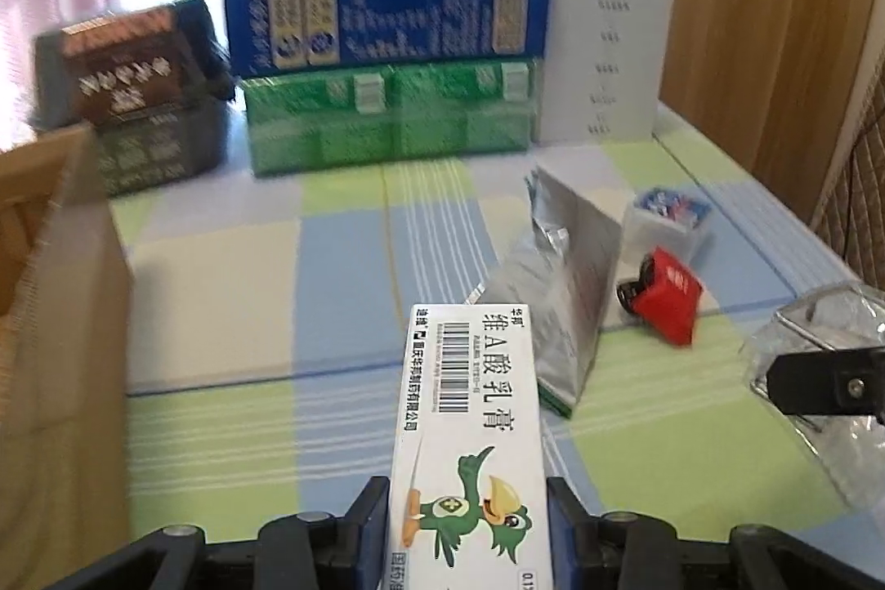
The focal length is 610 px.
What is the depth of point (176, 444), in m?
0.305
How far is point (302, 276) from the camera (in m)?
0.418
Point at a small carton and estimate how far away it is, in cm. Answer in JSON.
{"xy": [466, 578], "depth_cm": 11.8}
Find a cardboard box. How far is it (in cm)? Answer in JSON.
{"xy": [352, 14], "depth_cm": 44.5}
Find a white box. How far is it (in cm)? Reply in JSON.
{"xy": [606, 37], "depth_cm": 51.9}
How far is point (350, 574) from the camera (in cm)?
9.7
